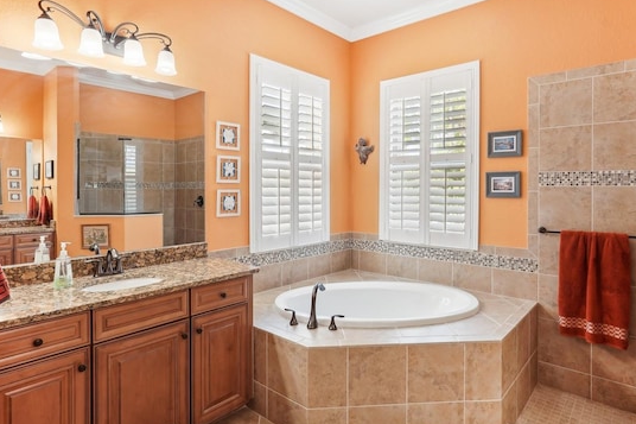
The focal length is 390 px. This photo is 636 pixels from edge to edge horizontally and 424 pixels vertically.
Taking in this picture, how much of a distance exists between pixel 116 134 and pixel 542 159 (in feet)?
9.54

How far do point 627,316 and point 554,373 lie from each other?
66 centimetres

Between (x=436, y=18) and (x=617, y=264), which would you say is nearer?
(x=617, y=264)

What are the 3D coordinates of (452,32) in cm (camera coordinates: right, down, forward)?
(114, -151, 324)

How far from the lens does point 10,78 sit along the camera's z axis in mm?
2009

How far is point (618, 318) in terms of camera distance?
248 cm

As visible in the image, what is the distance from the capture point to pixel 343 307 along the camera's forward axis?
3.36 meters

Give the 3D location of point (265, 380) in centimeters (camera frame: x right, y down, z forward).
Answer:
(-32, 102, 244)

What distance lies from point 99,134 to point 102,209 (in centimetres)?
45

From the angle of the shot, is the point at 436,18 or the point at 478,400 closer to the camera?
the point at 478,400

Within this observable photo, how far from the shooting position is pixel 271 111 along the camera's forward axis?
10.6ft

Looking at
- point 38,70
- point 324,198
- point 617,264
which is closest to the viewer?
point 38,70

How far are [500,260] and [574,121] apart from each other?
44.8 inches

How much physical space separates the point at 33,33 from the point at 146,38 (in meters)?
0.61

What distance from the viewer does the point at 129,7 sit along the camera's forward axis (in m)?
2.38

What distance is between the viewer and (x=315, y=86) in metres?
3.59

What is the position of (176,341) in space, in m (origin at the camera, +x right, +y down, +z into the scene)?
(-0.74, 0.67, 2.09)

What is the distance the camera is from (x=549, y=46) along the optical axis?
2769 millimetres

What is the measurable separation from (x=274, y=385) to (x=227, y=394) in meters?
0.28

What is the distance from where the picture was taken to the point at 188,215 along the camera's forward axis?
2.74 meters

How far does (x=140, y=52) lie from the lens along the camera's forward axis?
2.35m

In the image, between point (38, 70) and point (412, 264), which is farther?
point (412, 264)

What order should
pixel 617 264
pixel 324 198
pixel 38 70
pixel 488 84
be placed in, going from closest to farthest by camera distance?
pixel 38 70 < pixel 617 264 < pixel 488 84 < pixel 324 198
